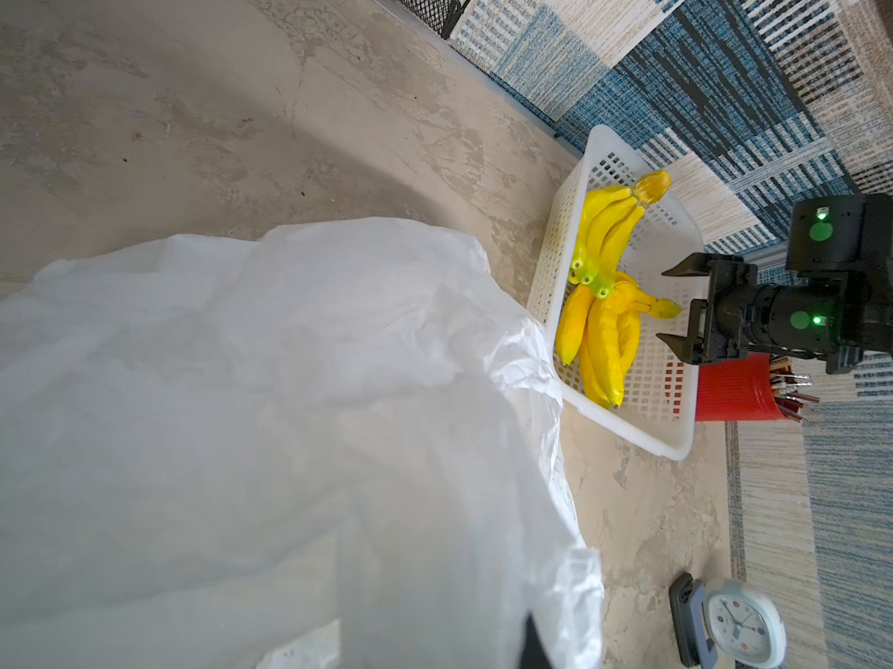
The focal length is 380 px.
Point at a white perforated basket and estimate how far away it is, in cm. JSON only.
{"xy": [653, 418], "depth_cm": 51.8}
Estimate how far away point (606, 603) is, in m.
0.489
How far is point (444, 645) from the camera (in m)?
0.100
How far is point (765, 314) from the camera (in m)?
0.366
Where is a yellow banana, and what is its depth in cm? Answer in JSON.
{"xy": [575, 311], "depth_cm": 48.6}
